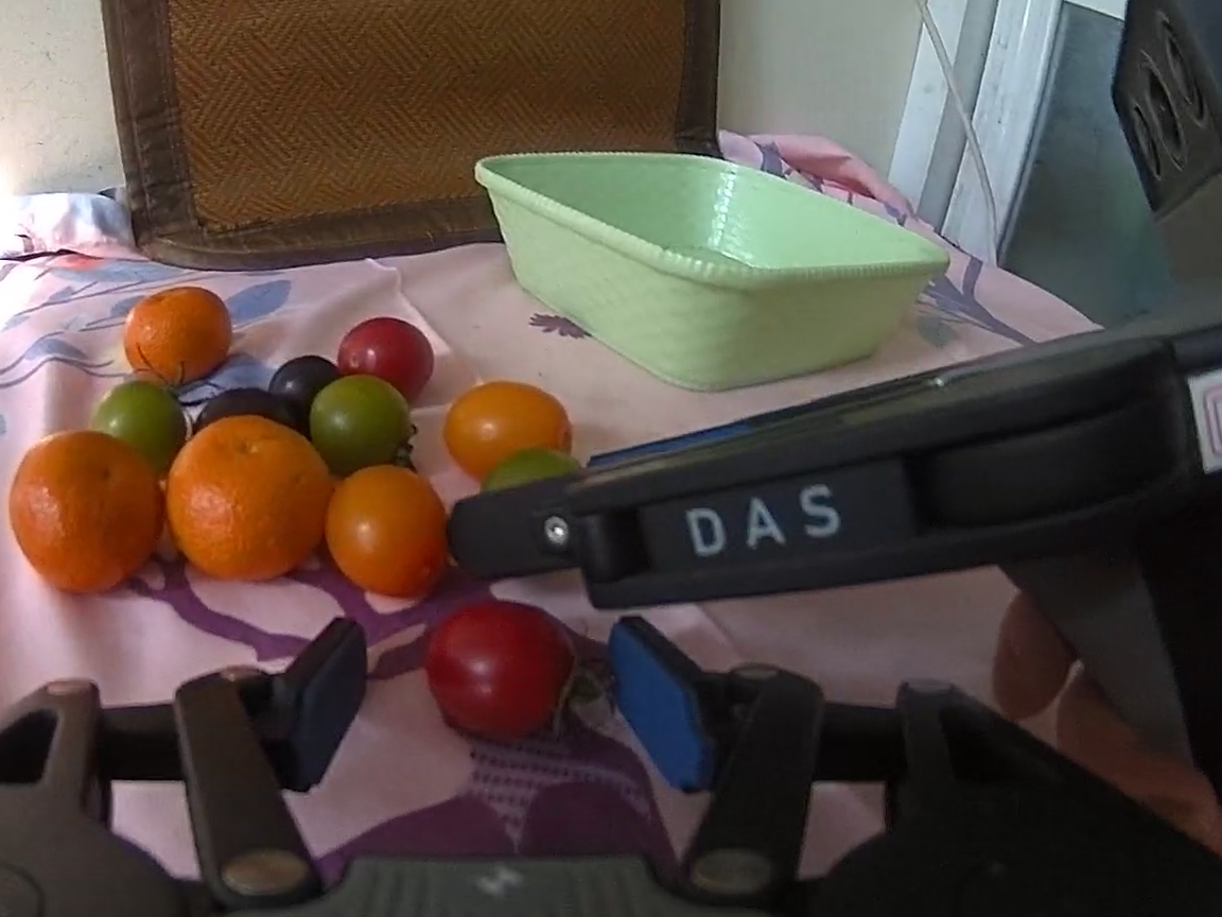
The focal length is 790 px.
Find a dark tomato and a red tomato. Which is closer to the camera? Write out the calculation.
Dark tomato: pixel (299, 380), depth ≈ 22.6 cm
Red tomato: pixel (500, 662), depth ≈ 14.5 cm
Comparison: 14.5 < 22.6
Answer: red tomato
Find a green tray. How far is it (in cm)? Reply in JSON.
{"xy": [718, 275], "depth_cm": 23.4}
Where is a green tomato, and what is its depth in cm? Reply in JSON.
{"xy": [359, 418], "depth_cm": 21.1}
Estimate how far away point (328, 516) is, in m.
0.177
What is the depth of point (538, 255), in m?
0.316
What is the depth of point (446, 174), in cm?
44.8
